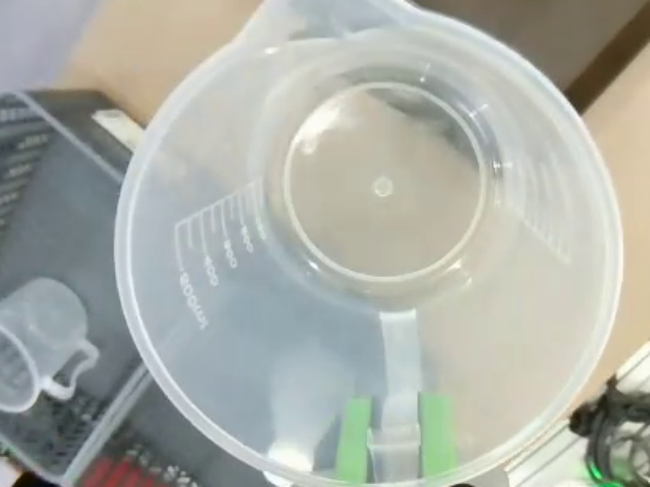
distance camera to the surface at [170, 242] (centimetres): 12
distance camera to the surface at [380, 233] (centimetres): 20
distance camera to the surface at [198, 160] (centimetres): 13
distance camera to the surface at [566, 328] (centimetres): 11
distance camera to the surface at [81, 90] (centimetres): 46
